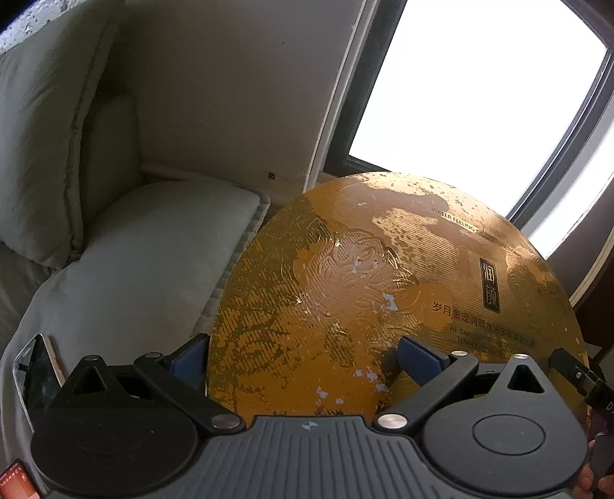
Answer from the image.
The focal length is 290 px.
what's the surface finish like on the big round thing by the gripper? mottled gold and brown patches
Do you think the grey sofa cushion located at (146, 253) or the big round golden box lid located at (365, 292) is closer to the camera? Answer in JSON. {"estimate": "big round golden box lid"}
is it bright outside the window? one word yes
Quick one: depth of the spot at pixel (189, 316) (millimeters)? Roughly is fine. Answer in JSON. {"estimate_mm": 283}
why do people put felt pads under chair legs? To keep the legs from scratching the floor.
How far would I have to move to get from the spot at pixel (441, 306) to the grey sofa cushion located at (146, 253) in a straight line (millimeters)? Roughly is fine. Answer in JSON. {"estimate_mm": 322}
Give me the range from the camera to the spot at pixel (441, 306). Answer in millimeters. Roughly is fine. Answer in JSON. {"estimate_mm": 156}
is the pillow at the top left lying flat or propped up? propped upright
